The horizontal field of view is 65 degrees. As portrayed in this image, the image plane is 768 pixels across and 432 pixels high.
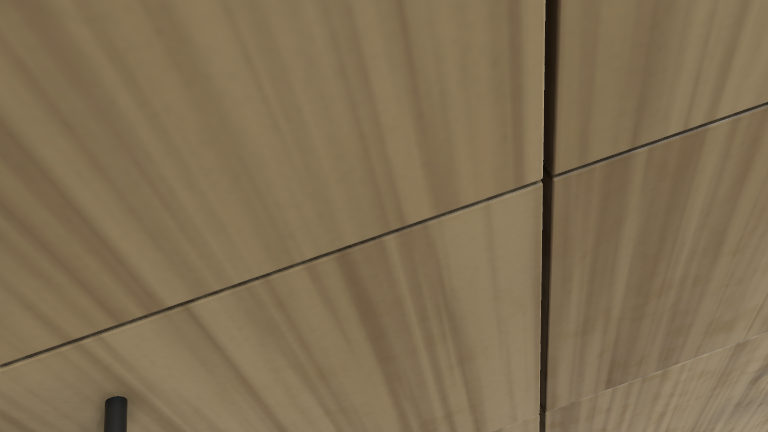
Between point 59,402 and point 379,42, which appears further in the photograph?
point 59,402

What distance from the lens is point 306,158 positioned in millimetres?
213

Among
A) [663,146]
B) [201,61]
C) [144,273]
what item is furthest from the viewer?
[663,146]

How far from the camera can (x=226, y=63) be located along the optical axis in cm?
18.0

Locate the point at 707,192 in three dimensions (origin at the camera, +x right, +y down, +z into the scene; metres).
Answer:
(0.161, -0.012, 0.297)

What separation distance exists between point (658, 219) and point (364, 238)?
0.510 feet

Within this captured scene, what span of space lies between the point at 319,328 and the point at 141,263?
0.094 metres

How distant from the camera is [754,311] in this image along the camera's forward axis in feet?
1.363

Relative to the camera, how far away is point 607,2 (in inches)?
7.94

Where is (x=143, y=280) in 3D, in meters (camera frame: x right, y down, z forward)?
(-0.094, 0.025, 0.234)

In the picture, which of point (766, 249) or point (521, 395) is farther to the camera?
point (521, 395)

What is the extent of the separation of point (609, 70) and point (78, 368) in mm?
251

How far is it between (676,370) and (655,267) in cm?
16.3

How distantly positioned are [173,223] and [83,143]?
0.145ft

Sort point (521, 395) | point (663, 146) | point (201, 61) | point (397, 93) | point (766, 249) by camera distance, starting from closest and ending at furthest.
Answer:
1. point (201, 61)
2. point (397, 93)
3. point (663, 146)
4. point (766, 249)
5. point (521, 395)

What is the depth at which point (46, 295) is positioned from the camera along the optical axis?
22.5 centimetres

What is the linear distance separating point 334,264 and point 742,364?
1.301 ft

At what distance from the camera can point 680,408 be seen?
0.518 metres

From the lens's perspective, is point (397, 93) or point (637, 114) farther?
point (637, 114)

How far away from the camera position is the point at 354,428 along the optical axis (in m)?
0.374

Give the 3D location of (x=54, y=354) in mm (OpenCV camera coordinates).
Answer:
(-138, 58, 250)

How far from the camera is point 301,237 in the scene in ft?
0.791

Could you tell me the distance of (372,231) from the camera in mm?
250
